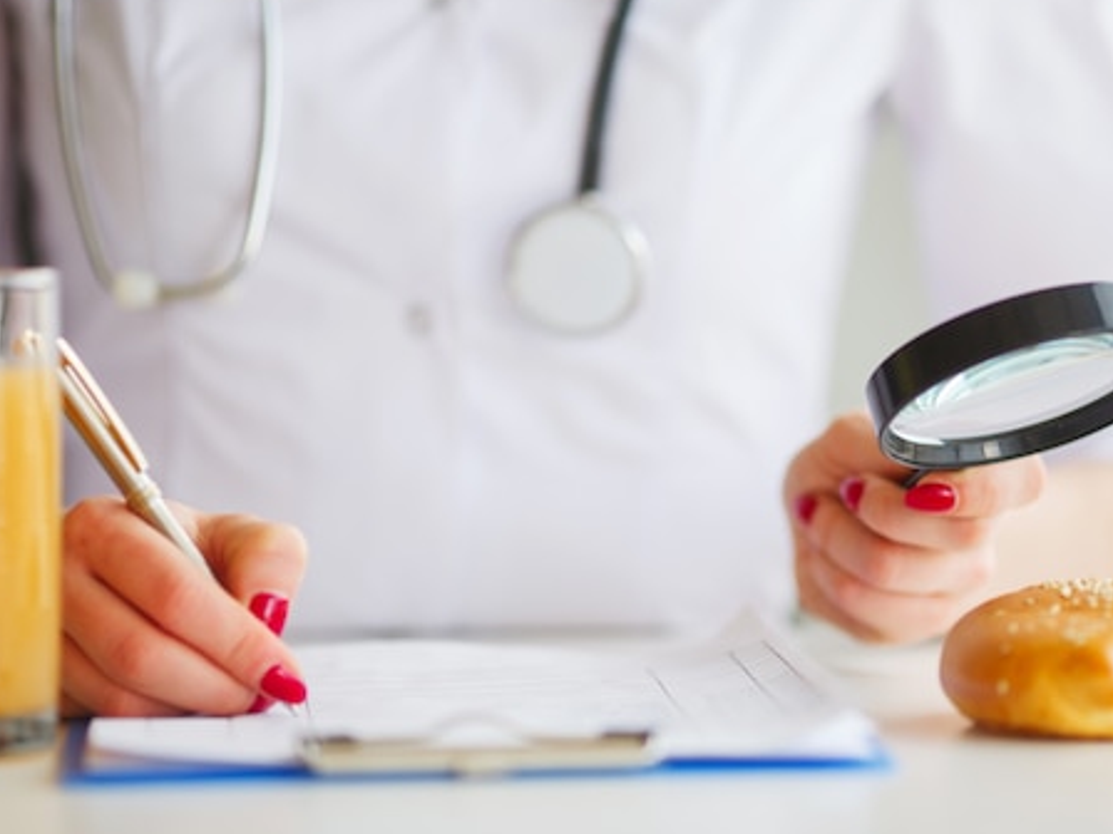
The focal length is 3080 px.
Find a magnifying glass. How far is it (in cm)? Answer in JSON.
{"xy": [1024, 376], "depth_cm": 87.3}
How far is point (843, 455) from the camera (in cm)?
102.9
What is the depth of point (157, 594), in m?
0.888
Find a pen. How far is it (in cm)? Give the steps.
Location: (122, 457)
Opposite edges: (58, 338), (311, 730)
Size in the image = √((311 − 58)² + (730 − 338)²) = 467 px
True size ≈ 13.5 cm
Distance from the camera = focal length × true size ÷ size in the image = 3080 × 13.5 ÷ 467 = 89.0 cm
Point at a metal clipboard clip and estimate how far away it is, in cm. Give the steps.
Location: (475, 750)
Opposite edges: (299, 753), (654, 750)
Size in the image = √((654 − 299)² + (753 − 750)²) = 355 px
True size ≈ 9.6 cm
Distance from the camera = focal length × true size ÷ size in the image = 3080 × 9.6 ÷ 355 = 83.3 cm
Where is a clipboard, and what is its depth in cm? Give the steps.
Location: (510, 713)
Opposite edges: (70, 735), (845, 698)
Size in the image = √((845 − 70)² + (735 − 698)²) = 776 px
True size ≈ 21.9 cm
Distance from the camera = focal length × true size ÷ size in the image = 3080 × 21.9 ÷ 776 = 86.9 cm
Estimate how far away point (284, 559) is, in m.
0.934
